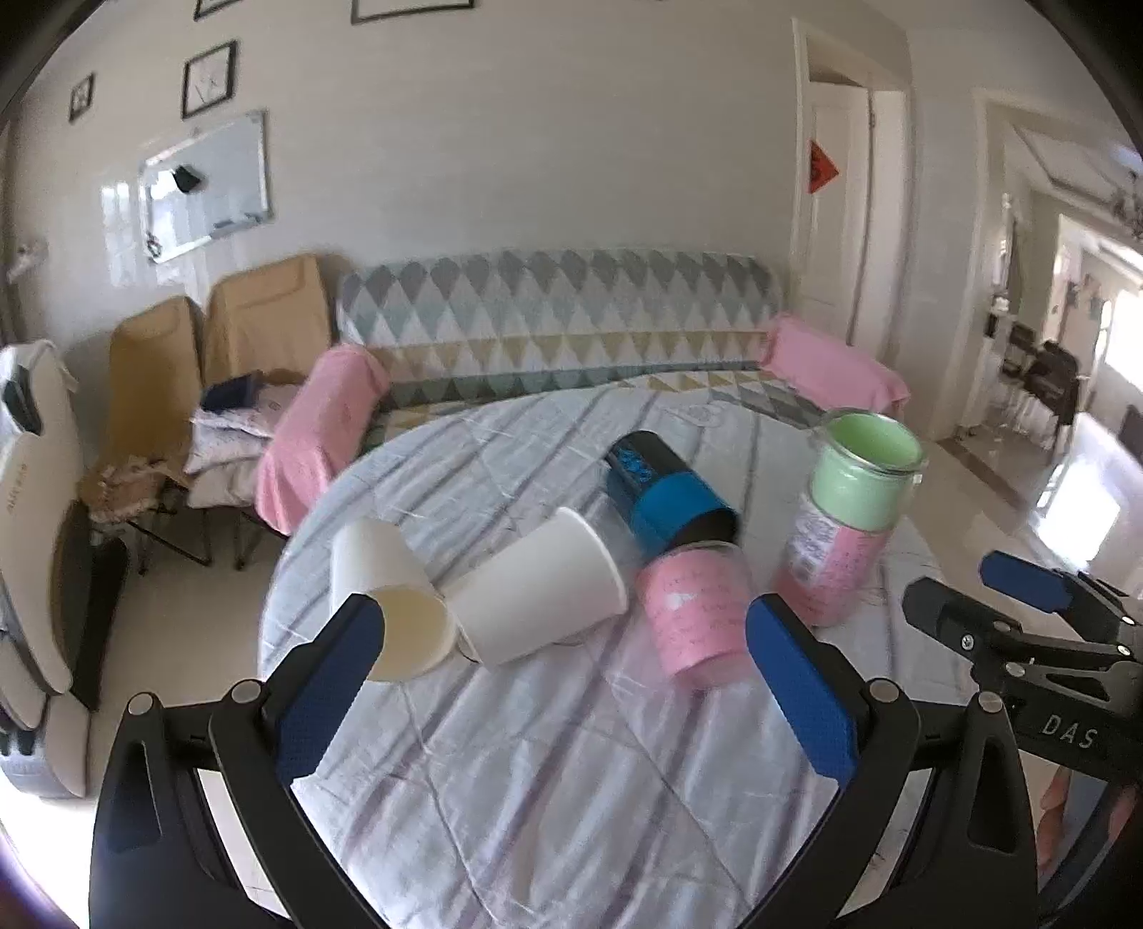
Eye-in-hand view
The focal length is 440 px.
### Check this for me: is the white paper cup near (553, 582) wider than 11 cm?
No.

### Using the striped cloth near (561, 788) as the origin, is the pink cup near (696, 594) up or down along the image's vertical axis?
up

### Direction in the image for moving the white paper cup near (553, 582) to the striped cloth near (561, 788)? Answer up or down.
down

